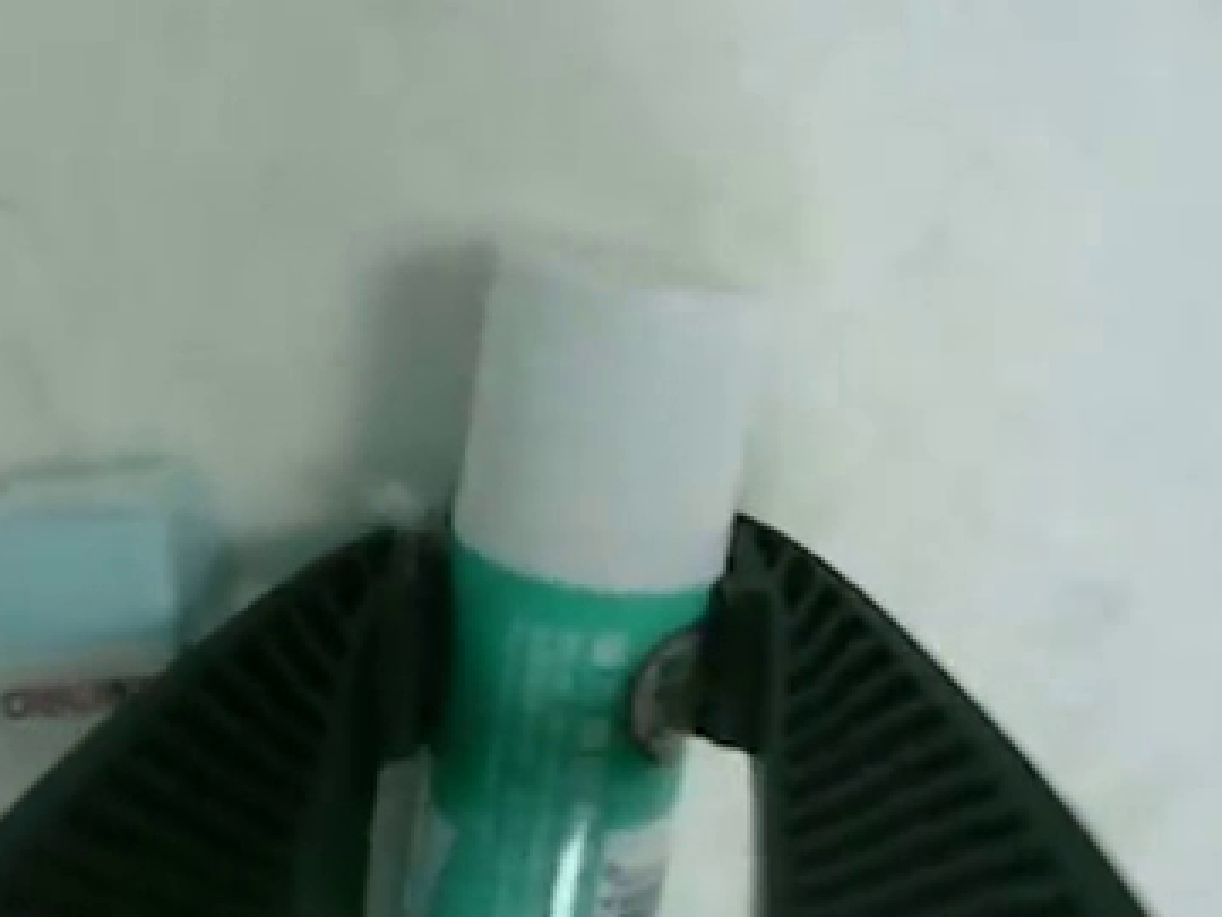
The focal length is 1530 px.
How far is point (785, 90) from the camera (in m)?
0.137
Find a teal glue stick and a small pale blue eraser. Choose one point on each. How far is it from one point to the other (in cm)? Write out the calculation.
Teal glue stick: pixel (616, 382), depth: about 11.7 cm
Small pale blue eraser: pixel (79, 558), depth: about 13.2 cm
Offset in the image plane: about 4.9 cm
Depth offset = 13.2 - 11.7 = 1.5 cm
Straight-line distance = sqrt(offset in the image plane^2 + depth offset^2) = sqrt(4.9^2 + 1.5^2) = 5.1 cm
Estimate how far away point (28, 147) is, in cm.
13.4
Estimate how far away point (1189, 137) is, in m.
0.139
